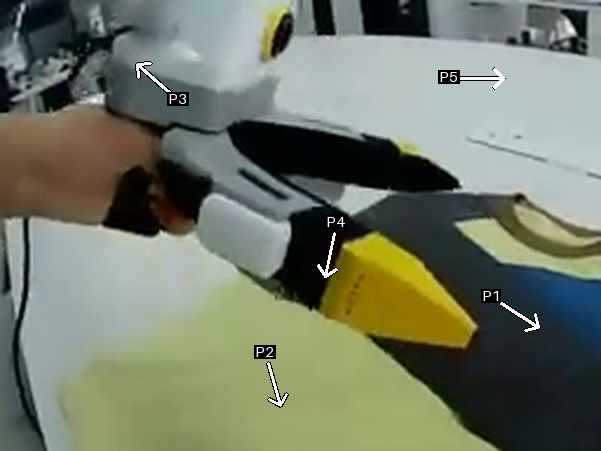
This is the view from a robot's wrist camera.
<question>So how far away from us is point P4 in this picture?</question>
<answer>173 mm</answer>
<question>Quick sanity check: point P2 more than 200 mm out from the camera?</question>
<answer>yes</answer>
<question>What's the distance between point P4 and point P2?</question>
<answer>159 mm</answer>
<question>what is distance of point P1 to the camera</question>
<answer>297 mm</answer>
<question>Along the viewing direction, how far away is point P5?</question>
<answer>856 mm</answer>
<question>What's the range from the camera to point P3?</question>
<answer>190 mm</answer>
